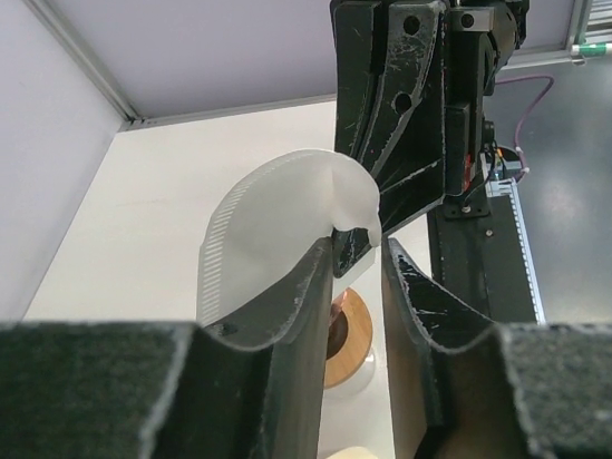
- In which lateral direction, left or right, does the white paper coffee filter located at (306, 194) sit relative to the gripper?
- Left
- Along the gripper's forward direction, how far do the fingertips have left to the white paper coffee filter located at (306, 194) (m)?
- 0.009 metres
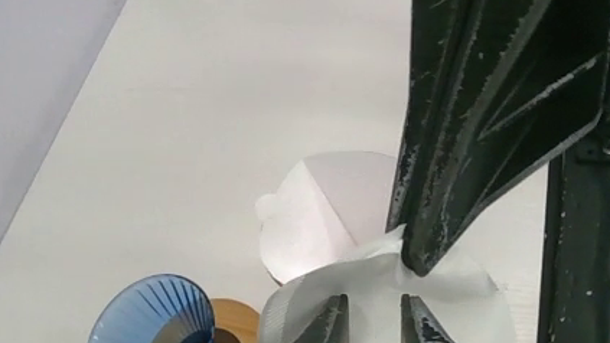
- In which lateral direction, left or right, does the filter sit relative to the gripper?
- Left
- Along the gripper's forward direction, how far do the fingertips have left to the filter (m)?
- 0.128 metres
